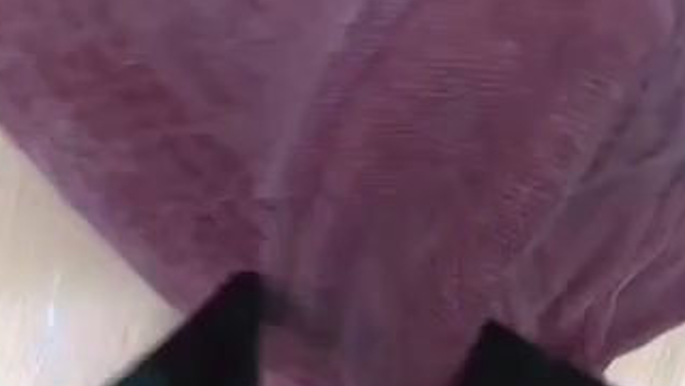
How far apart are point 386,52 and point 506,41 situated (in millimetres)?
18

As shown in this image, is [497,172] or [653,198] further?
[653,198]

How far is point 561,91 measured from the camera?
0.109 m

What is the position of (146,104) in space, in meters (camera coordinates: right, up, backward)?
(-0.034, 0.015, -0.115)

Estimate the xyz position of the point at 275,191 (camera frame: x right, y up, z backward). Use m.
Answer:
(-0.012, 0.000, -0.117)

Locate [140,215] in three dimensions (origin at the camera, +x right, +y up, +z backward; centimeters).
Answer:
(-3.6, -0.4, -12.0)

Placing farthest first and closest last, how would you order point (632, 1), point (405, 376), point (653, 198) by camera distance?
point (653, 198)
point (632, 1)
point (405, 376)

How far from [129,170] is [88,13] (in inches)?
1.07

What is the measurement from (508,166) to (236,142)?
4.5 centimetres

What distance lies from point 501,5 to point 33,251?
0.300 feet

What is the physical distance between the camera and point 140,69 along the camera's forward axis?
11.4 centimetres

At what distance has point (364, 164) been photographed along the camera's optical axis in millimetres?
107

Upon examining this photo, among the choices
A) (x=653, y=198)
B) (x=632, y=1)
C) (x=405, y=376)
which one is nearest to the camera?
(x=405, y=376)

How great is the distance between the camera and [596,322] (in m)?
0.155

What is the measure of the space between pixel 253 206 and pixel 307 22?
0.033 metres

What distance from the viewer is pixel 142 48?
0.113 metres

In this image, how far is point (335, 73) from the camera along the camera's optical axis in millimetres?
115

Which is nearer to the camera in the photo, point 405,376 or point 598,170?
point 405,376

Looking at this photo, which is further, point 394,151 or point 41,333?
point 41,333

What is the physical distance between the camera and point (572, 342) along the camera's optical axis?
0.504 feet

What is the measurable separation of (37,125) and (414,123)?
0.063 metres

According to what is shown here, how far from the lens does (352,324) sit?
0.102 meters

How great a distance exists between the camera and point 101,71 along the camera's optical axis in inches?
4.43
